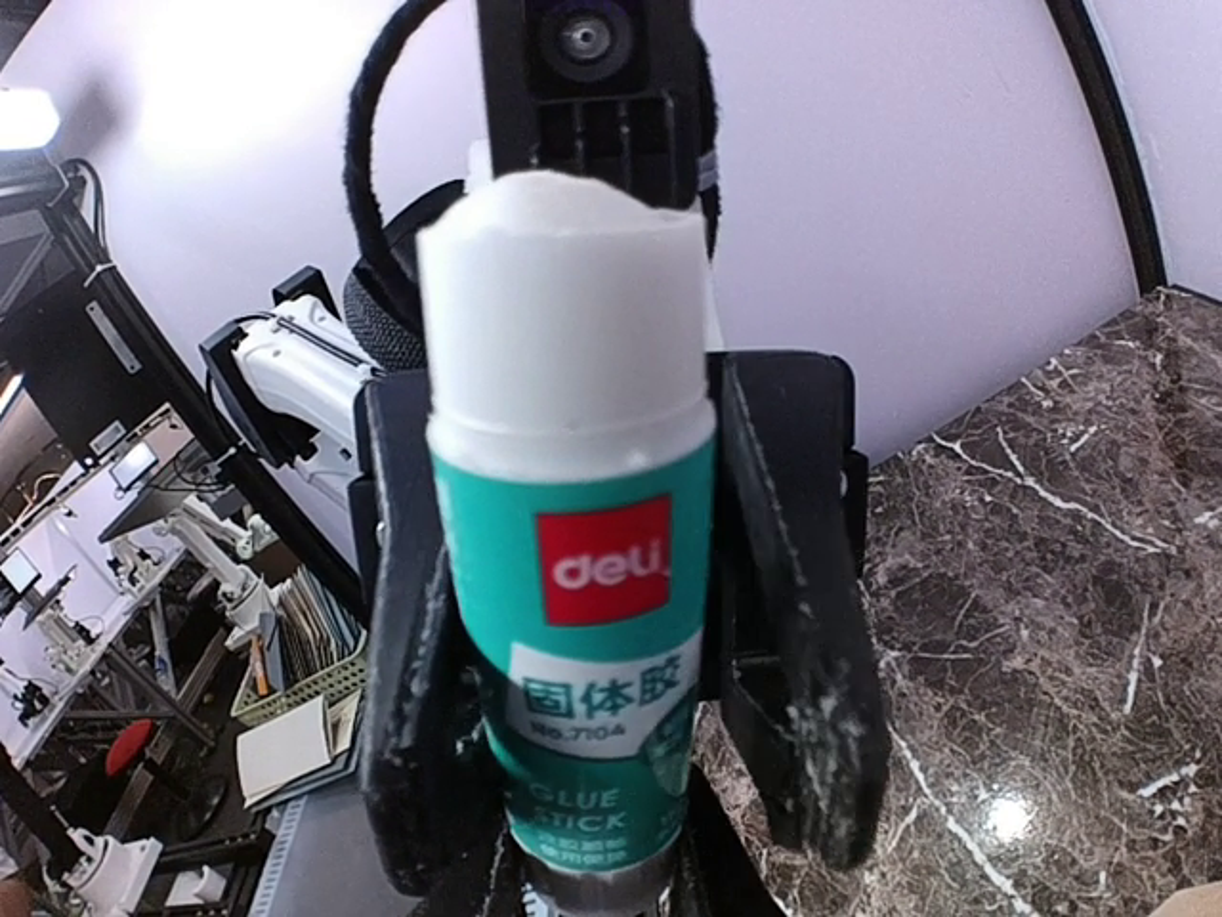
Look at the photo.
I need to know which is nearer the camera, the white strip at pixel (978, 854) or the small white cap at pixel (566, 291).
Answer:
small white cap
What's the actual width across the small white cap at pixel (566, 291), in centimetres?
Answer:
2.1
Calculate the distance from the small white cap at pixel (566, 291) to the white strip at pixel (978, 854). (in centimetres)
Answer:
39.3
